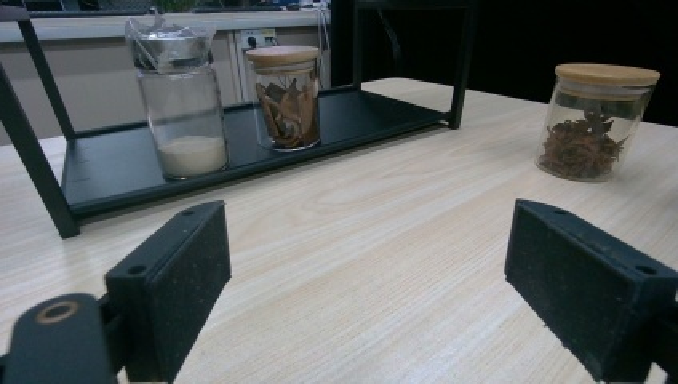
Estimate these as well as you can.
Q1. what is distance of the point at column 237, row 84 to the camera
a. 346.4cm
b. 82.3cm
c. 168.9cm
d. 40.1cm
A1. c. 168.9cm

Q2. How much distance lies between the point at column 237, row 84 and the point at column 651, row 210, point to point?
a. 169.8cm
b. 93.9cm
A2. a. 169.8cm

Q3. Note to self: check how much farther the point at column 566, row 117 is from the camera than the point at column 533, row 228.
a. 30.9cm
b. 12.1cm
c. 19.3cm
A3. c. 19.3cm

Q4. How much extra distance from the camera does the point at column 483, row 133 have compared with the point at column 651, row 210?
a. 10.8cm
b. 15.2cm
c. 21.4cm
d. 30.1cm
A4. b. 15.2cm

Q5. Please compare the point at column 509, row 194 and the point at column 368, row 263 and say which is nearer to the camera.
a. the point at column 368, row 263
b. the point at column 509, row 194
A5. a. the point at column 368, row 263

